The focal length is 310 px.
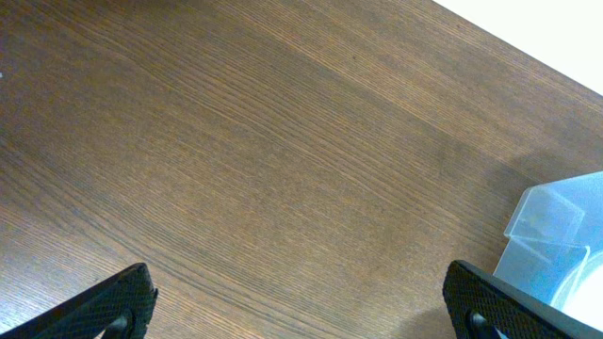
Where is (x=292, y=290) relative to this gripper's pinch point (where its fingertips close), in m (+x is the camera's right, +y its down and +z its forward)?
(-0.009, 0.087, 0.210)

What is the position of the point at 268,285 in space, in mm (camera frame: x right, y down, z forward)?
(-35, 115, 303)

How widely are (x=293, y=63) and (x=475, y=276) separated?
0.305 meters

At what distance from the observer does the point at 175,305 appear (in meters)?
0.290

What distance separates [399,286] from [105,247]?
294 mm

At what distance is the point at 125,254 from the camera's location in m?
0.291

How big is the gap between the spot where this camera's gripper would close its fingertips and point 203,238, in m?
0.231

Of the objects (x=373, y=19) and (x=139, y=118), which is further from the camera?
(x=373, y=19)

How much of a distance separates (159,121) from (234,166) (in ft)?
0.293

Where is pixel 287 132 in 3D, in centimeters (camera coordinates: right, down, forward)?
(-1.6, -4.1, 32.9)

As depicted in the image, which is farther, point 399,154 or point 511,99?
point 511,99

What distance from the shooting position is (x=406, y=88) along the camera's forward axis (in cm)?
35.5

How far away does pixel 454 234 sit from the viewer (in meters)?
0.335

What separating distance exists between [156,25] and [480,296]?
1.230 feet

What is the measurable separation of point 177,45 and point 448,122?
1.039 ft

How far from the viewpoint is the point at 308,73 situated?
0.342m

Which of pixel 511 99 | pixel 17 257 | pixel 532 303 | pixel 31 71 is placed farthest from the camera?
pixel 511 99

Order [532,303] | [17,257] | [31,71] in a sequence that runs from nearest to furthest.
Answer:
[532,303] → [17,257] → [31,71]

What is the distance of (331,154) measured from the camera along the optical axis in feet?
1.087

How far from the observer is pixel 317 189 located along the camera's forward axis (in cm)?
32.4

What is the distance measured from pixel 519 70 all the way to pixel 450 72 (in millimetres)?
94

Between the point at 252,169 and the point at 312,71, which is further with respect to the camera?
the point at 312,71

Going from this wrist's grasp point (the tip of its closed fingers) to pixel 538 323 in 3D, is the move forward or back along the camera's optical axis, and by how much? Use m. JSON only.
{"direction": "back", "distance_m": 0.035}

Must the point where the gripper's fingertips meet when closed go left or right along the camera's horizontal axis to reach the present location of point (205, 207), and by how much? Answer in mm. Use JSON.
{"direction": "left", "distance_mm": 96}

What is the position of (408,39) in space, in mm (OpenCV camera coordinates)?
(127, -157, 365)

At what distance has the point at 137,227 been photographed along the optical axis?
0.971 ft

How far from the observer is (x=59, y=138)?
0.983 feet
